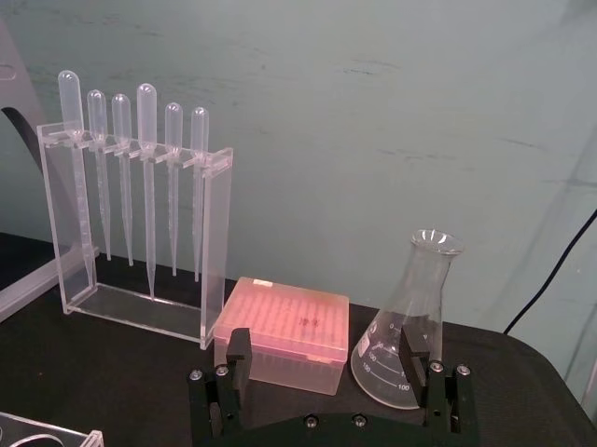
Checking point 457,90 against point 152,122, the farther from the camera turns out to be point 457,90.
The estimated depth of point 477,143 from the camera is 0.634 metres.
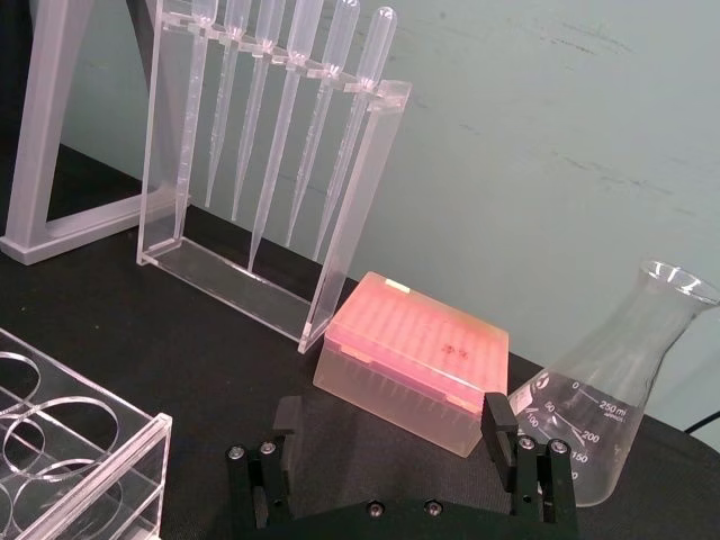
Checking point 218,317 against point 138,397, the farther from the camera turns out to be point 218,317.
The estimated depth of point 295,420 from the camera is 0.150 metres.
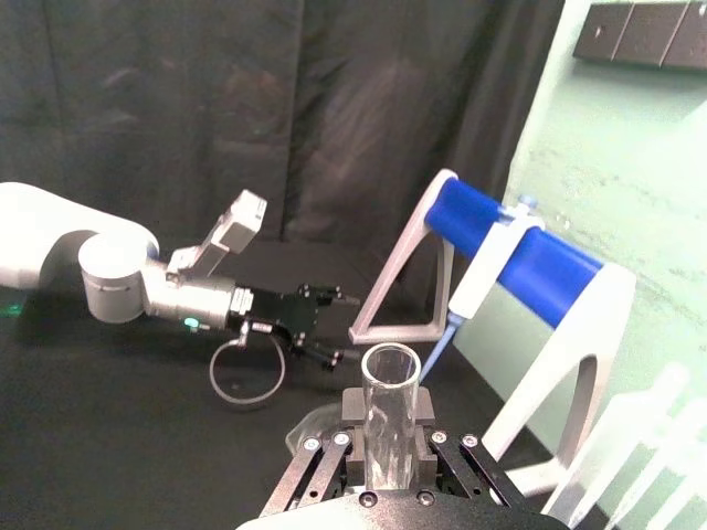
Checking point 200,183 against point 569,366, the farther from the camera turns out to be point 200,183.
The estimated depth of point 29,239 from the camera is 0.413 metres.
